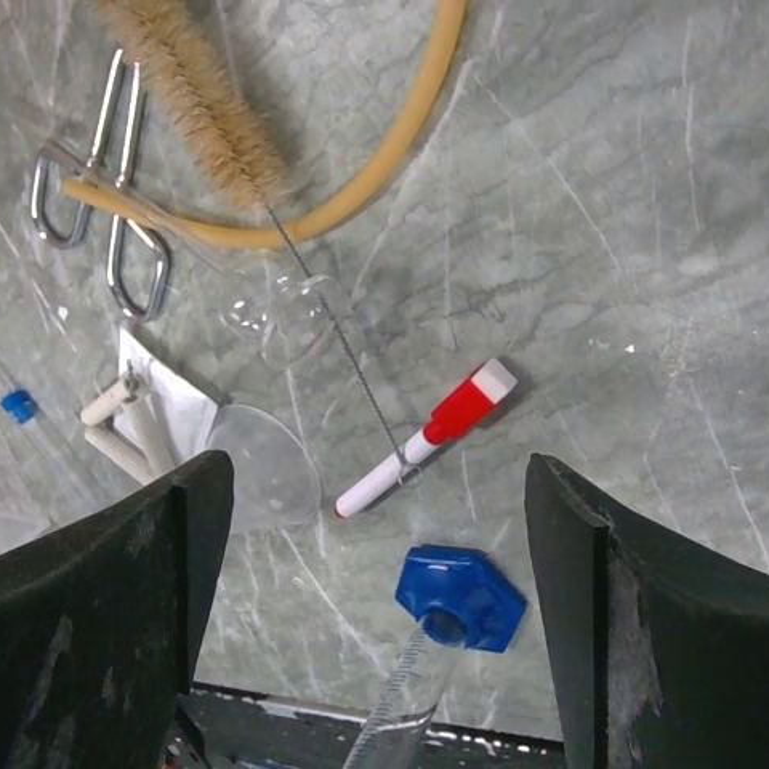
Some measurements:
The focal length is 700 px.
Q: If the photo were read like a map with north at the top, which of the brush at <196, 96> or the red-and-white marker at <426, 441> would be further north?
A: the brush
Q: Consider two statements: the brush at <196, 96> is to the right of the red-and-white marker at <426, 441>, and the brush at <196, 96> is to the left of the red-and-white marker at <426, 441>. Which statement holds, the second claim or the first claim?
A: the second claim
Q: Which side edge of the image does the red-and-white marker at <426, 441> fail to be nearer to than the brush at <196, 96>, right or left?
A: left
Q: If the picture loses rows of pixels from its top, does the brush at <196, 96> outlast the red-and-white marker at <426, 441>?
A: no
